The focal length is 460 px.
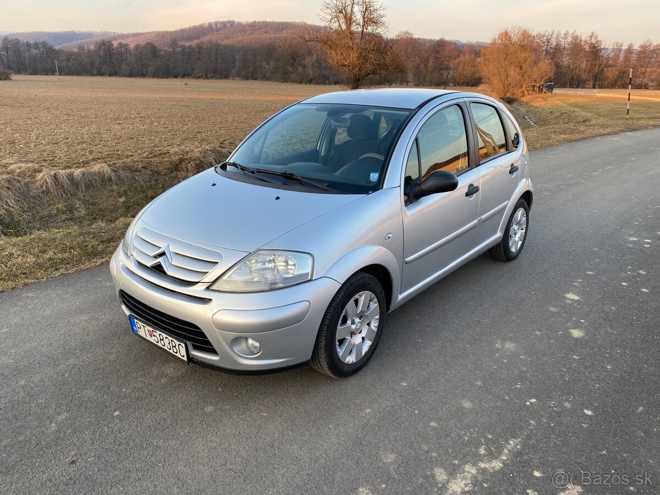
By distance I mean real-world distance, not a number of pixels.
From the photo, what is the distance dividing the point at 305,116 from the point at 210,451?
2832 mm

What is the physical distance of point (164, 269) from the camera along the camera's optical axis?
275 cm

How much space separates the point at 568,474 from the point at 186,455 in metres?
1.94

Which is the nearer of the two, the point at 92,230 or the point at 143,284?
the point at 143,284

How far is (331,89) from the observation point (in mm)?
60531

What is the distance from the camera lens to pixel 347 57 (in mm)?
33719

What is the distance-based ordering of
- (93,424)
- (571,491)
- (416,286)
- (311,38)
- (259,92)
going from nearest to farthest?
(571,491) → (93,424) → (416,286) → (311,38) → (259,92)

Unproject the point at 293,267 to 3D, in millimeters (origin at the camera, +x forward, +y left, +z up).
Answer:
(2611, 210, -115)

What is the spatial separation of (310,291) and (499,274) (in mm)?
2801

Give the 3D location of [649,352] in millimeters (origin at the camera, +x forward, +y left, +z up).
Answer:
(3318, -2329, -763)

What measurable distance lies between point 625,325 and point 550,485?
2.03 m

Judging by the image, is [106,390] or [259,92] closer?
[106,390]

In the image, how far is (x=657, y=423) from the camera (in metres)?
2.62

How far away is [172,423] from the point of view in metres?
2.59

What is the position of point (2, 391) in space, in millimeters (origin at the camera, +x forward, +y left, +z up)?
(2840, 2041, -900)

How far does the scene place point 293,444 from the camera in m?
2.46

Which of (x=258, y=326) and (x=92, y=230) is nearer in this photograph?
(x=258, y=326)

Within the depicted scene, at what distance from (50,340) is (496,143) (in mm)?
4204

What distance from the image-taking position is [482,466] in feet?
7.61

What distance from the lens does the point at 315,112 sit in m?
4.06

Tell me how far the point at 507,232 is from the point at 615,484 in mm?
2856

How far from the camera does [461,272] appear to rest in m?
4.73

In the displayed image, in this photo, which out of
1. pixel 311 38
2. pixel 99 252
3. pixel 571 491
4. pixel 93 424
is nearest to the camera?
pixel 571 491
